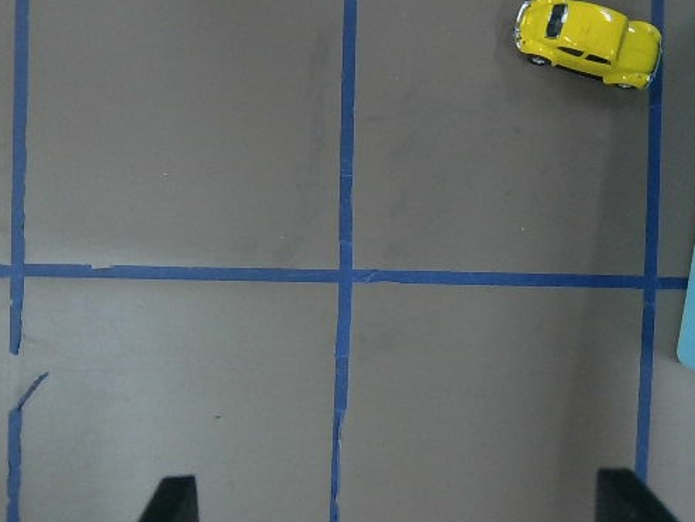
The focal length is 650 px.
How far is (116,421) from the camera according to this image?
497 millimetres

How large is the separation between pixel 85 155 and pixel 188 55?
107 millimetres

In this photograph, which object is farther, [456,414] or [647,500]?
[456,414]

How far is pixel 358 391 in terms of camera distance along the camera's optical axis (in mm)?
502

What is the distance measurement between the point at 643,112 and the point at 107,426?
474mm

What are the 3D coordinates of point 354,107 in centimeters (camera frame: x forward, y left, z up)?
(49.0, -0.5, 11.6)

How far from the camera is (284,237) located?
494mm

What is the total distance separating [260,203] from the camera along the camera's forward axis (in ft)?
1.612

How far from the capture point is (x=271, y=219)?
49.3cm

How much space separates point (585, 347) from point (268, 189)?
0.273 meters

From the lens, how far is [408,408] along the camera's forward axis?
0.505 meters

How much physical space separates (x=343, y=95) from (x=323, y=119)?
2.3 cm

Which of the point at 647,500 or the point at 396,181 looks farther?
the point at 396,181

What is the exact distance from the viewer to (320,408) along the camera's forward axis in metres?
0.502

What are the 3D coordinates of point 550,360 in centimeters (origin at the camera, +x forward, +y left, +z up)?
(50.7, -15.7, -7.7)

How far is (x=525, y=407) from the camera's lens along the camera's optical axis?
50.8 centimetres

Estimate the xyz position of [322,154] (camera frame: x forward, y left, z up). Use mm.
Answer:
(491, 19, 81)

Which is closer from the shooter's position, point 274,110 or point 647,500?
point 647,500

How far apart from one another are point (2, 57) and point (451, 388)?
0.418 meters

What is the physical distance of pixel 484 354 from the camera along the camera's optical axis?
50.5 centimetres

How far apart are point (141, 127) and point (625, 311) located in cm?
39.5
